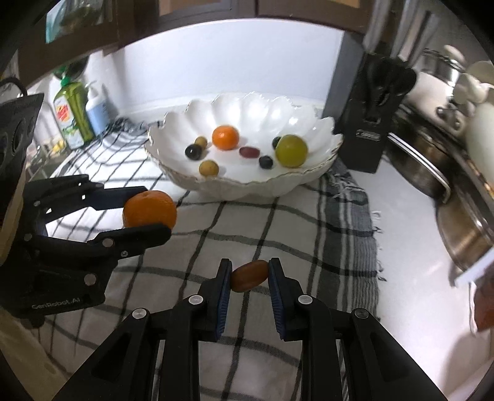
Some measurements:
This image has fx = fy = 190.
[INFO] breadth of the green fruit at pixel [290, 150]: 4.4 centimetres
